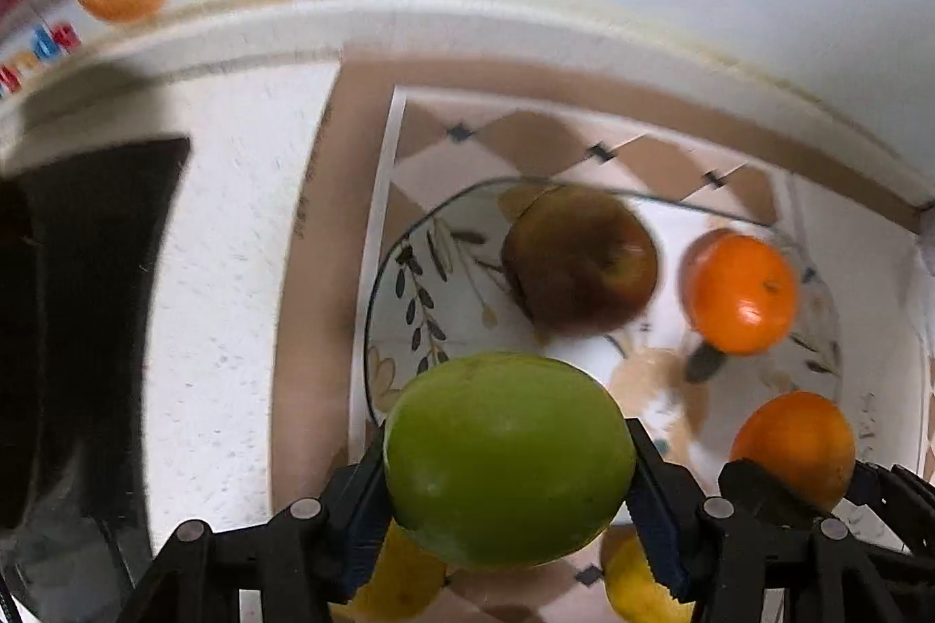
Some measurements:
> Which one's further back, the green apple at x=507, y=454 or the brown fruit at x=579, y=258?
The brown fruit is further away.
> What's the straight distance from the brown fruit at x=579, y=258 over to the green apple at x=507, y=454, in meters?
Looks like 0.085 m.
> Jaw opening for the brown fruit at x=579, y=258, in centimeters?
5.7 cm wide.
